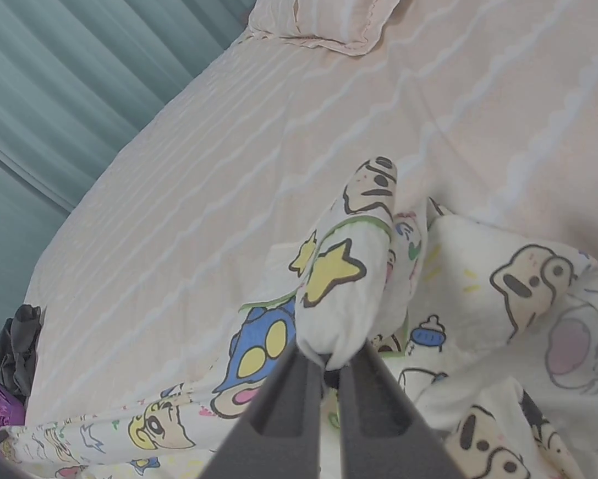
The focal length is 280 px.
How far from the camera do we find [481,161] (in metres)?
0.165

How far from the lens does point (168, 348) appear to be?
26.9 cm

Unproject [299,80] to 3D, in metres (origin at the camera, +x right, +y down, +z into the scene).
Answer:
(-0.003, -0.235, 0.381)

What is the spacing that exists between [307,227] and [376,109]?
0.135 metres

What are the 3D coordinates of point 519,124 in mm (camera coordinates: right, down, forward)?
(157, -75, 156)

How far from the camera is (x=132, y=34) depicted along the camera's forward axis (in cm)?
101.2

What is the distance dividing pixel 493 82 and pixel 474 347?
207mm

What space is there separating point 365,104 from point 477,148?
135mm

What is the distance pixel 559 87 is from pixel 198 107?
73.4 cm

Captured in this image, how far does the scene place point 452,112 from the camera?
0.196 metres

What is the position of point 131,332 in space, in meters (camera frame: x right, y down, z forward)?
(-0.202, 0.119, 0.323)

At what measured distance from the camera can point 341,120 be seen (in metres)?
0.275

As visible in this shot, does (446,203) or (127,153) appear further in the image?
(127,153)

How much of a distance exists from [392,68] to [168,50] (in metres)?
1.345

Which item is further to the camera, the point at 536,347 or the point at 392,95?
the point at 392,95

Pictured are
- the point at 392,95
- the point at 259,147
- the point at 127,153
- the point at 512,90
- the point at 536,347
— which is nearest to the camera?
the point at 536,347

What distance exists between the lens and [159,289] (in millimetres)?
328

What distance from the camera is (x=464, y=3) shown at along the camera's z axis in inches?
9.75

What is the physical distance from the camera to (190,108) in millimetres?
716

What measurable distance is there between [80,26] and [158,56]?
1.374ft

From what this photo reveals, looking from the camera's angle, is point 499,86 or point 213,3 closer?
point 499,86

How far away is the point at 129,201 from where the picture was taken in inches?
23.47

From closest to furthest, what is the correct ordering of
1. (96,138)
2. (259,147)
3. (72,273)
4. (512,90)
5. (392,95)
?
(512,90)
(392,95)
(259,147)
(72,273)
(96,138)
